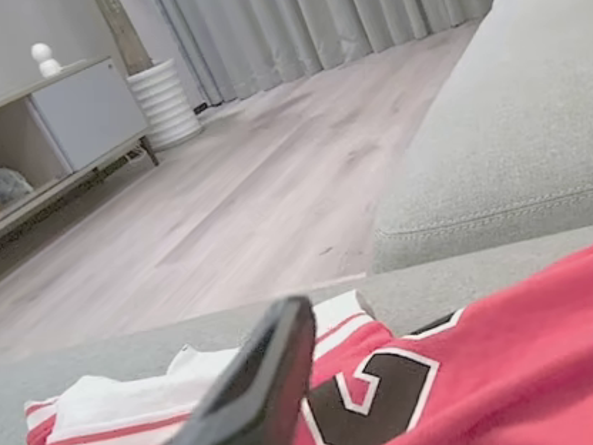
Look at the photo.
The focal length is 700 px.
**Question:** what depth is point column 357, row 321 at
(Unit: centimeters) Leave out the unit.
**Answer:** 31.4

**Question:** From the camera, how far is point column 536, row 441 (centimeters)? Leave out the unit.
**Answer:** 20.0

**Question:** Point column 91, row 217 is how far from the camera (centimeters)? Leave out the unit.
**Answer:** 282.5

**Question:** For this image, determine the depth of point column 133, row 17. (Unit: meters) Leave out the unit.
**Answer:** 3.835

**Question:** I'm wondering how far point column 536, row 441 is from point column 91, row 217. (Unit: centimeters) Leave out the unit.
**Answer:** 274.8

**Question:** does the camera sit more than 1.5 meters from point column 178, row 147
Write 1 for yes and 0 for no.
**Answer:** 1

